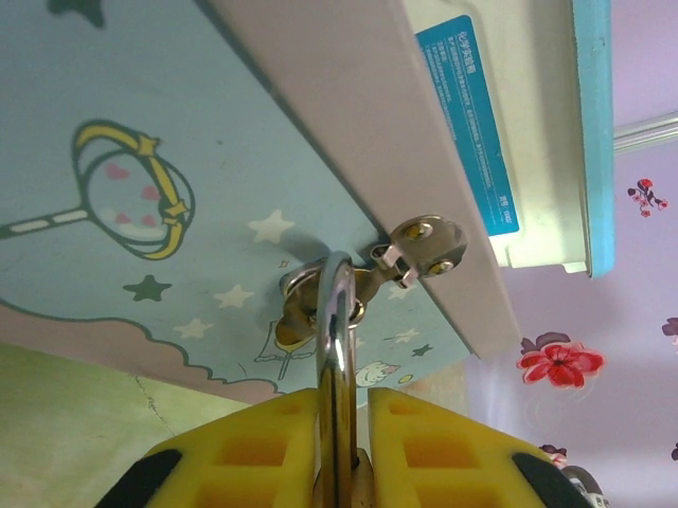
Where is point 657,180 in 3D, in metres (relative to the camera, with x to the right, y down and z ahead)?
(0.527, -0.121, 0.682)

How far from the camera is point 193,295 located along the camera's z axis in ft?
0.229

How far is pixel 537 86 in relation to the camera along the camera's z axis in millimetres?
255

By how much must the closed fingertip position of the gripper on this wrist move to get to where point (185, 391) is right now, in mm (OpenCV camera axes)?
(-56, 19, 53)

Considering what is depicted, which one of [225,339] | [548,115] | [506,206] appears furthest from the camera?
[506,206]

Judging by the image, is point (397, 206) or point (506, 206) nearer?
point (397, 206)

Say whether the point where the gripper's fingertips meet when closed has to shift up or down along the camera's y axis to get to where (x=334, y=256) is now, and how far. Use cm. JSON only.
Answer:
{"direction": "up", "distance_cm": 2.9}

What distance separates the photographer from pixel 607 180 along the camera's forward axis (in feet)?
0.917

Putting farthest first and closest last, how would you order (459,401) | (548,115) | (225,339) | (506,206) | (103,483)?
(459,401) > (506,206) > (548,115) > (103,483) > (225,339)

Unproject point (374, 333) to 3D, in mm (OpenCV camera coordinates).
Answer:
(9, 21, 106)

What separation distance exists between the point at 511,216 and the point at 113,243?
0.331m

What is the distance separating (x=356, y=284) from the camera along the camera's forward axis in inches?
3.06

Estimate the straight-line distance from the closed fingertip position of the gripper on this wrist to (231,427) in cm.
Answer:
3.0

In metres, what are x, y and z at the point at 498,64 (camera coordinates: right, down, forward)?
(0.097, -0.116, 0.252)

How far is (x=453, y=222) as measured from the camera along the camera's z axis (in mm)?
71

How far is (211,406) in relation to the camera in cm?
15.6

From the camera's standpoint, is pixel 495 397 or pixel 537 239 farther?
pixel 495 397

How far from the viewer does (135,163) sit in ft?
0.163

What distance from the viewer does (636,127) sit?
0.702 metres

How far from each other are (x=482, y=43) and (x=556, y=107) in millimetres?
62

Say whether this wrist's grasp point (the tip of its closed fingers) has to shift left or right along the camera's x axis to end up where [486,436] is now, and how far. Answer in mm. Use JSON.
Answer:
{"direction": "right", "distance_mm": 24}

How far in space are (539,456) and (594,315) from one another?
2.264ft

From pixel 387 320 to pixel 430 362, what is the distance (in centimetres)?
4.3

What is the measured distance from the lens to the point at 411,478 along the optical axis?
0.191 ft

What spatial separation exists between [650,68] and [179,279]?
774 millimetres

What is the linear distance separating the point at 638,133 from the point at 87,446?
0.867 metres

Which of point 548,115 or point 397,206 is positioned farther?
point 548,115
